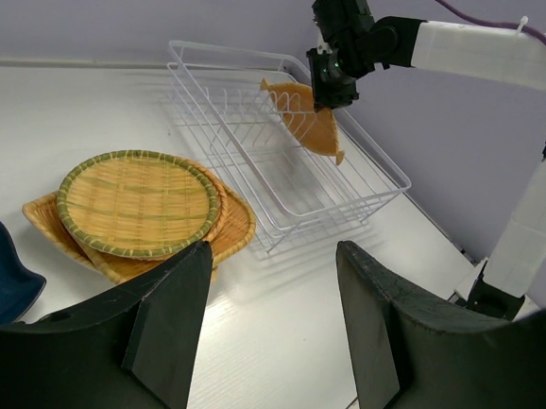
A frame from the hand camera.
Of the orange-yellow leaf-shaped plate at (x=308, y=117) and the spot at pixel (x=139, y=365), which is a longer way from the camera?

the orange-yellow leaf-shaped plate at (x=308, y=117)

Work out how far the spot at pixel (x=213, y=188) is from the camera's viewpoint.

492 mm

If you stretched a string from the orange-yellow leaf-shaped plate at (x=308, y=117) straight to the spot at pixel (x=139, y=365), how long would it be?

650 mm

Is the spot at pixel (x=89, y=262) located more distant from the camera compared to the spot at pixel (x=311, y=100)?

no

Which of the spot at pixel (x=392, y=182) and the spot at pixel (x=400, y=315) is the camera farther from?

the spot at pixel (x=392, y=182)

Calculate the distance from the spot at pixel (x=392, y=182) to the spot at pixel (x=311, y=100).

322 mm

